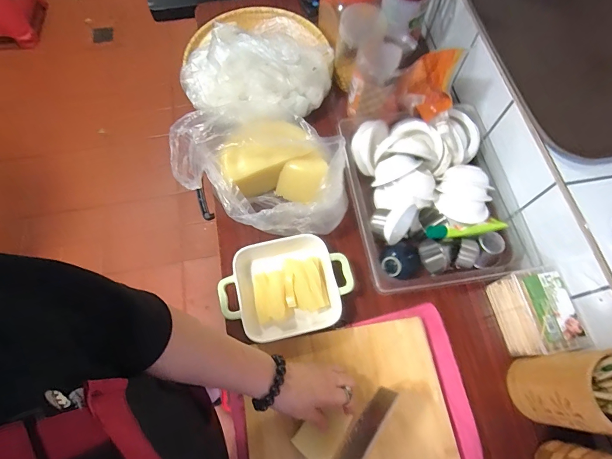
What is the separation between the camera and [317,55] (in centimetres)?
65.3

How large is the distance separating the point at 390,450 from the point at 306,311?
21.6 cm

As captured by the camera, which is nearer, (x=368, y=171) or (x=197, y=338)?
(x=197, y=338)

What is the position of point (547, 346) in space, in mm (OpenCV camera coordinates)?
(324, 157, 475)

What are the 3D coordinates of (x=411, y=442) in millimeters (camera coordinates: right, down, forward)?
(144, 290, 481)

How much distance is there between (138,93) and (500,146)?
1.664m

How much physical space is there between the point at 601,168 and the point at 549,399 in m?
0.308

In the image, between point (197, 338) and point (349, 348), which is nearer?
point (197, 338)

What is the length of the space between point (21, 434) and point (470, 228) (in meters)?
0.565

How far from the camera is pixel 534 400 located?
1.526 ft

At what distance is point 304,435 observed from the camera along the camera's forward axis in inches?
18.69

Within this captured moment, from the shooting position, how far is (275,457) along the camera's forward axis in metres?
0.472

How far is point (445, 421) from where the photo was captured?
1.593ft

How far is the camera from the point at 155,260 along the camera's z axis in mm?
1280

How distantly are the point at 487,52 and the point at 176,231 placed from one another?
3.663 ft

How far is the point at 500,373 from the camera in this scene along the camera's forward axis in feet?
1.777

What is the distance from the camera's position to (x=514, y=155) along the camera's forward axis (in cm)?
56.5

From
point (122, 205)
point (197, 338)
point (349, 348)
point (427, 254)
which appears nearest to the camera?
point (197, 338)

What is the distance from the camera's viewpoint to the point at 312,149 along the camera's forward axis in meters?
0.578

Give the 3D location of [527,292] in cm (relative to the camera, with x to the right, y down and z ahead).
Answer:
(30.9, 8.9, 49.4)

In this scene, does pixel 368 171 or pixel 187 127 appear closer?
pixel 187 127

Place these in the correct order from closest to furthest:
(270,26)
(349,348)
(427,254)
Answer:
1. (349,348)
2. (427,254)
3. (270,26)

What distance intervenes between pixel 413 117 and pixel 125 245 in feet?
3.550
